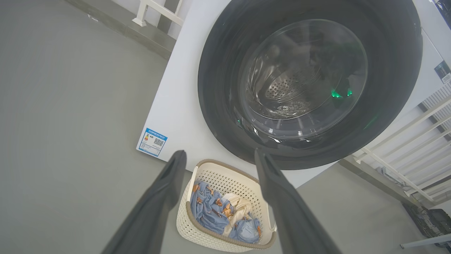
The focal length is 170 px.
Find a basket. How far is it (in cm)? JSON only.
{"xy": [227, 180], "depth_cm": 59.0}
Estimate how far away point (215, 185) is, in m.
0.60
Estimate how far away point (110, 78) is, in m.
0.73
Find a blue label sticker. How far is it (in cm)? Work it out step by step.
Pixel: (154, 139)
Edges: (142, 138), (162, 147)
Size in the image = sqrt((162 - 142)^2 + (147 - 138)^2) = 22 px
Real size: about 6.5 cm
Depth = focal length * real size / size in the image = 170 * 6.5 / 22 = 50.2 cm
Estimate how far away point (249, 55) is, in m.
0.37
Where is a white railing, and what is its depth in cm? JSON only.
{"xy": [414, 154], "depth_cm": 141.4}
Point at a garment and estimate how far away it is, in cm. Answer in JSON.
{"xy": [209, 205], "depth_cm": 50.1}
